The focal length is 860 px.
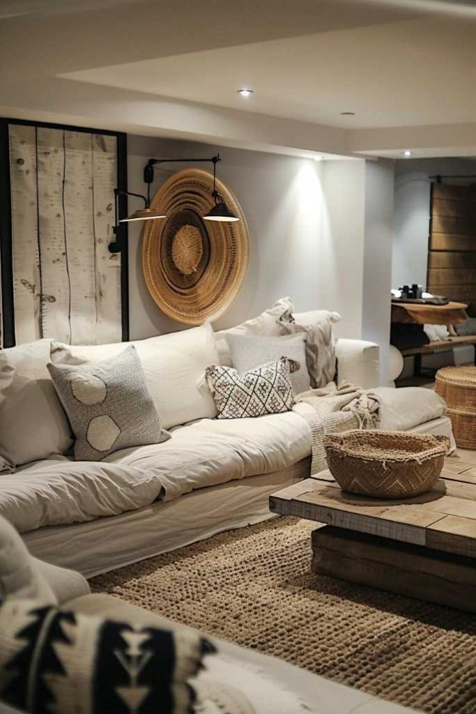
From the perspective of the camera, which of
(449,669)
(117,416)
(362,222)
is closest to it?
(449,669)

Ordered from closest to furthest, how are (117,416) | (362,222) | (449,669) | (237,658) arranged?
1. (237,658)
2. (449,669)
3. (117,416)
4. (362,222)

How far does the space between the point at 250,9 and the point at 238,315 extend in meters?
3.38

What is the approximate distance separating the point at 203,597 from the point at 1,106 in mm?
2328

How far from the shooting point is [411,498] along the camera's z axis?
3406mm

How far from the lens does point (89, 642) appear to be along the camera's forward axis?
1.17 meters

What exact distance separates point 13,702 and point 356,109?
4339mm

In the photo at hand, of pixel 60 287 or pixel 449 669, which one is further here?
pixel 60 287

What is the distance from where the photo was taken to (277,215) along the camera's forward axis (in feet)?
19.6

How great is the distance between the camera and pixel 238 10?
8.11 ft

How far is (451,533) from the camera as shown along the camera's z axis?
9.95 feet

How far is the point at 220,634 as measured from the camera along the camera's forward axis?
3078mm

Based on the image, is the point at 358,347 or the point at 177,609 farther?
the point at 358,347

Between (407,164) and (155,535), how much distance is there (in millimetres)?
5734

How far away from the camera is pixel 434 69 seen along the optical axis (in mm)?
3750

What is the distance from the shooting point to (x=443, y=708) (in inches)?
102

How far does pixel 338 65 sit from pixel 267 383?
1.75 meters

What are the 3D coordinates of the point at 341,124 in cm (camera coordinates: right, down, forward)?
(68, -152, 563)

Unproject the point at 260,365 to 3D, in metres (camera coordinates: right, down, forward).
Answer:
(0.13, 0.05, 4.98)

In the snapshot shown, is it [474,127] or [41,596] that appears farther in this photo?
[474,127]

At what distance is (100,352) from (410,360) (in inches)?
171

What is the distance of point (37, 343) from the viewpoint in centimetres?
420

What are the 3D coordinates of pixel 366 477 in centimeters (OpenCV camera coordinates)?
(50, 47, 336)
